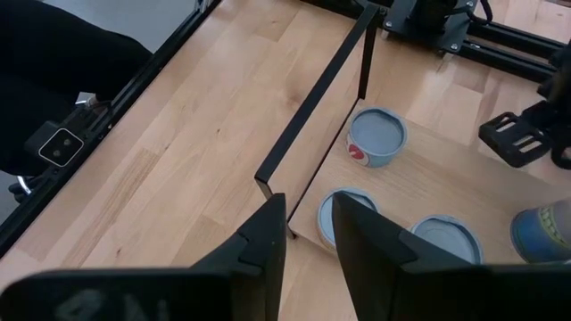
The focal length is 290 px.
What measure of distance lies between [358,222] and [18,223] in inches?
18.03

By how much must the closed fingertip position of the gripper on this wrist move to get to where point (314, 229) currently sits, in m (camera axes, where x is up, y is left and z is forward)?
(-0.056, -0.022, 0.201)

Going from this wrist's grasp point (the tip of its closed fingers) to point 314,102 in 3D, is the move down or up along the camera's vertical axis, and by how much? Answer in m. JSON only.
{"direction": "up", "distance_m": 0.062}

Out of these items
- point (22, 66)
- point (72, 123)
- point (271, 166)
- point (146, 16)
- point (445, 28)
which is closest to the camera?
point (271, 166)

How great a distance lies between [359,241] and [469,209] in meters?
0.310

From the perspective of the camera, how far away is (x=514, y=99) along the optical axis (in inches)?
16.64

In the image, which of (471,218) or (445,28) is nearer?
(471,218)

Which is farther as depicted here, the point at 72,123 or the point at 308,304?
the point at 72,123

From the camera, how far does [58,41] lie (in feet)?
2.154

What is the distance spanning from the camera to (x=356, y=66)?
1.474ft

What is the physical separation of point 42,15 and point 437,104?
2.801ft

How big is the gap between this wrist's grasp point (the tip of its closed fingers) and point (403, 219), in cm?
24.4

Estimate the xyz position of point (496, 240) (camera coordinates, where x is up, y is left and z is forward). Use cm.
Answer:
(-8.6, -22.8, 30.4)

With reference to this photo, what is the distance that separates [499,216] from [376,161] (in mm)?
149

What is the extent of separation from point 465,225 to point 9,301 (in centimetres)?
30.1

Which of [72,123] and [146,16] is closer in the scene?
[72,123]

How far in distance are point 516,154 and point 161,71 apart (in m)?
0.477

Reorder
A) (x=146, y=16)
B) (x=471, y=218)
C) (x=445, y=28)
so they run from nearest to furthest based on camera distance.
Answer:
(x=471, y=218)
(x=445, y=28)
(x=146, y=16)

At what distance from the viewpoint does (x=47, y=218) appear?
0.365 metres

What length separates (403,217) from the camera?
317mm

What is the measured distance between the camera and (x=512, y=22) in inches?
19.02

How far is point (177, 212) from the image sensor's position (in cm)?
36.4

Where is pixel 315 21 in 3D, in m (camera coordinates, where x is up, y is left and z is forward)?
(0.239, -0.053, 0.490)

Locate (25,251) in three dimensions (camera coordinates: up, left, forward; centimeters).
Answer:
(-11.1, 31.9, 34.9)

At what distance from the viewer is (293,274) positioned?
0.333 m

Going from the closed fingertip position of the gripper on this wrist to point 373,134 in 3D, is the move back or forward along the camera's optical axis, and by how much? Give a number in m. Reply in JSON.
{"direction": "forward", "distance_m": 0.221}

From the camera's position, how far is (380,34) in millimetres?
473
